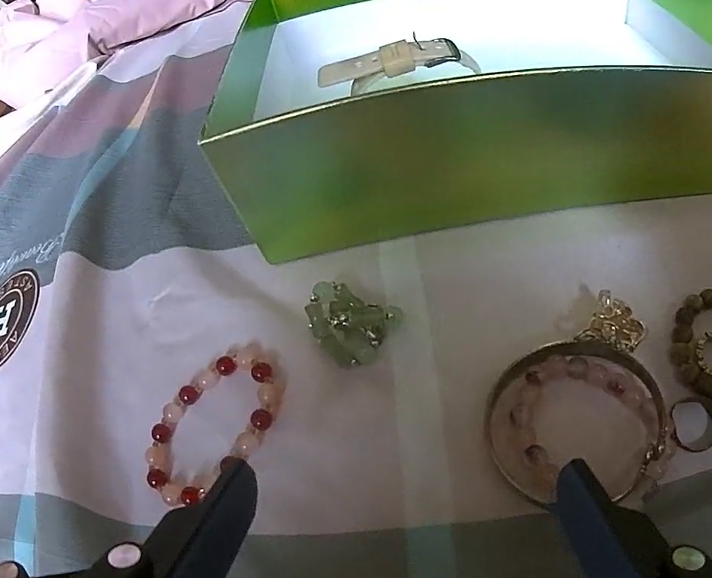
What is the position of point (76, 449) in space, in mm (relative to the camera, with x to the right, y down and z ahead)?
(-119, 62, 159)

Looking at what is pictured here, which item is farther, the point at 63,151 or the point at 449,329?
the point at 63,151

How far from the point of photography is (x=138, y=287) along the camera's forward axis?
8.48 inches

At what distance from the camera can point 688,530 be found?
102 mm

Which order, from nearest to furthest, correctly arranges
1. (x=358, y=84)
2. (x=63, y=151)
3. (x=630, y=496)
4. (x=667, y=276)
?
(x=630, y=496)
(x=667, y=276)
(x=358, y=84)
(x=63, y=151)

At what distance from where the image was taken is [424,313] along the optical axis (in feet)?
0.560

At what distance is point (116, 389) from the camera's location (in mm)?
183

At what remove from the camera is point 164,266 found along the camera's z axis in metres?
0.219

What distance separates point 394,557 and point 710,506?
0.106 metres

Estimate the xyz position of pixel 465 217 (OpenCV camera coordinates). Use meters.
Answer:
(0.044, -0.030, 0.186)

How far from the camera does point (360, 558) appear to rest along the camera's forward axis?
125 millimetres

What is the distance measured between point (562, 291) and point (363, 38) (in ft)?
0.794

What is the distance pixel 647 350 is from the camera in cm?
14.1

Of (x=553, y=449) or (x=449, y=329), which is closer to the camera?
(x=553, y=449)

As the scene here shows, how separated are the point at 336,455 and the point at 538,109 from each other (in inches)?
5.39

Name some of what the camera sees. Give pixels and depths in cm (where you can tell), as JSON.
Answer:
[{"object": "gold trinket", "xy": [612, 323], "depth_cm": 14.2}, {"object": "red-and-pink bead bracelet", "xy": [213, 425]}, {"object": "open green box", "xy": [518, 164], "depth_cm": 16.3}, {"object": "pale watch", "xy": [396, 61], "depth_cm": 17.7}, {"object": "metal bangle", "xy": [577, 428]}]

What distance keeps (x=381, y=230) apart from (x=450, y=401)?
0.251ft

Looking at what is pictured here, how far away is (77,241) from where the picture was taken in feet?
0.770
